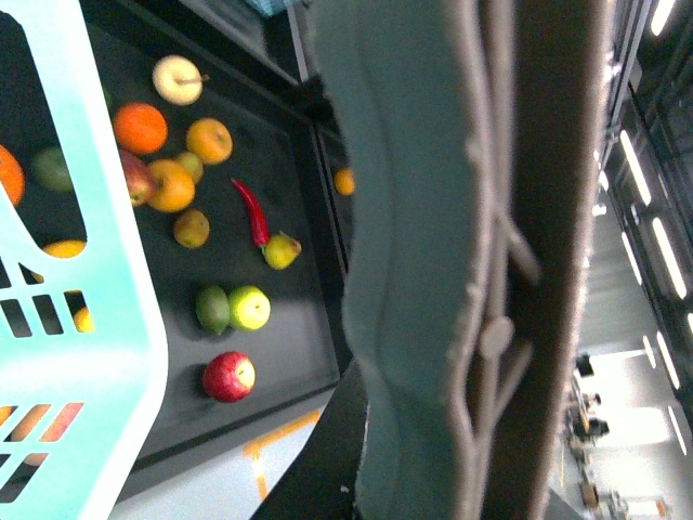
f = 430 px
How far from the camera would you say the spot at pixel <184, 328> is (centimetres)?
around 67.8 cm

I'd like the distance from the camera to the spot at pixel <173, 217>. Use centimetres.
around 71.7 cm

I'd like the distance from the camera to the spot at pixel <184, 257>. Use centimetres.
around 71.6 cm

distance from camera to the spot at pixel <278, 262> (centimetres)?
around 89.7 cm

